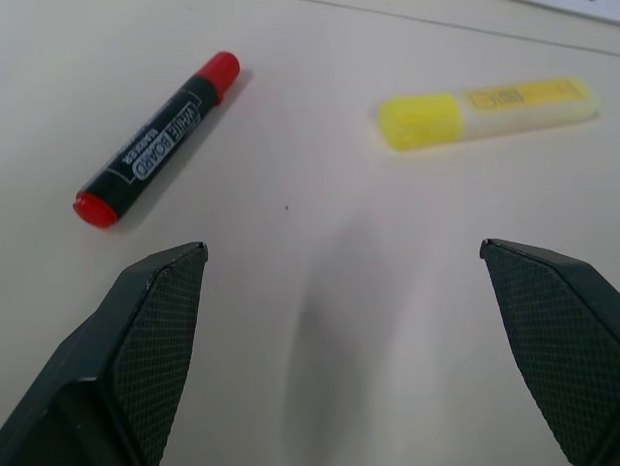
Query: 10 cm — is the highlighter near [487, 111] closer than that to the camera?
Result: No.
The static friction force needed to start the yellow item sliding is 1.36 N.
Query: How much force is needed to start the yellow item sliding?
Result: 1.36 N
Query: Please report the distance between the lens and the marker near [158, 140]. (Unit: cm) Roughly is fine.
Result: The distance between the camera and the marker near [158, 140] comes out to 17 cm.
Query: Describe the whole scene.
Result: Two dark gripper fingers reach in from the lower corners over a pale, smooth surface. A black whiteboard marker with red ends lies at the upper left, and a chunky yellow and whitish tube-like item lies at the upper right. A thin dark line runs across the surface near the top.
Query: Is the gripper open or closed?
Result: The gripper is open, with a wide gap between its two fingers.
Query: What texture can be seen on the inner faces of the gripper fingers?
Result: The inner faces have a fine grid-like texture.
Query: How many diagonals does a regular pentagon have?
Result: A regular pentagon has five diagonals.
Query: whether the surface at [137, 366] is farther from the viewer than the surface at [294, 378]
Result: No.
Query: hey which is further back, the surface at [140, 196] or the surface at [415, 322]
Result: Of the surface at [140, 196] and the surface at [415, 322], the more remote from the camera is the surface at [140, 196].
